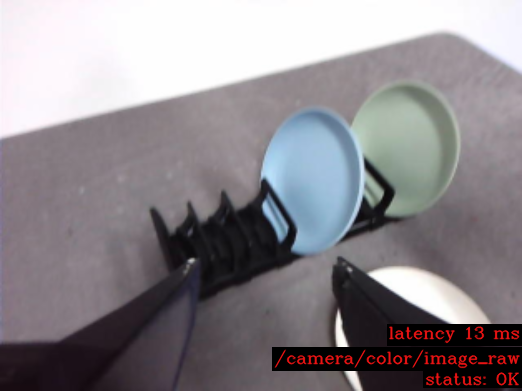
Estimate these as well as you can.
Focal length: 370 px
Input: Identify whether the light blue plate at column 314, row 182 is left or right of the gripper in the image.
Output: right
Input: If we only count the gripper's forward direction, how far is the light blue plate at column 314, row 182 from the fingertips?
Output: 399 mm
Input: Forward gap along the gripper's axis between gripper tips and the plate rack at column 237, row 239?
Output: 379 mm
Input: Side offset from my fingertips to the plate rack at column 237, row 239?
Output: left: 44 mm
